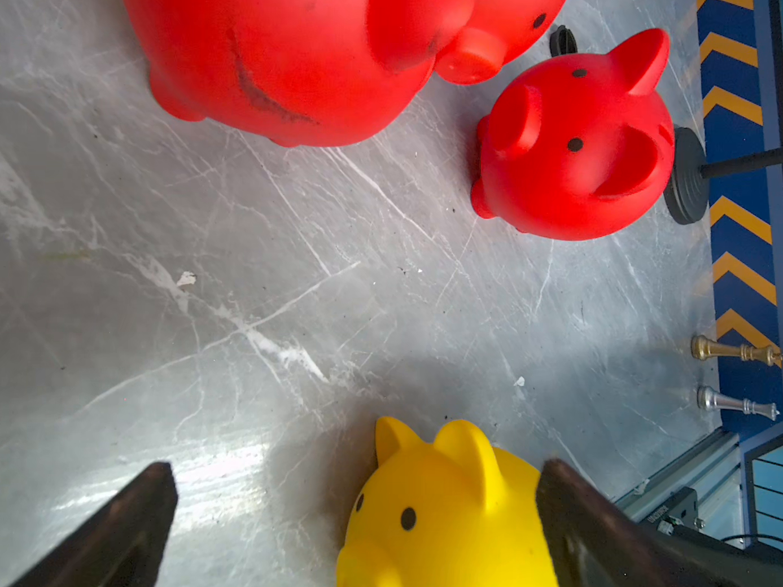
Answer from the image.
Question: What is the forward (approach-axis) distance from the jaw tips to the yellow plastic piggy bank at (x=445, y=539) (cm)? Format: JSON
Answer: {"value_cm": 2.2}

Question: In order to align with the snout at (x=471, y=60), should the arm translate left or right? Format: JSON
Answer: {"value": "right"}

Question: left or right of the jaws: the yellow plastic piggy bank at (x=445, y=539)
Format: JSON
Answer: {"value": "right"}

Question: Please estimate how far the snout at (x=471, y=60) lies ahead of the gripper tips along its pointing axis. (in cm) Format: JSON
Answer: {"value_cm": 15.3}

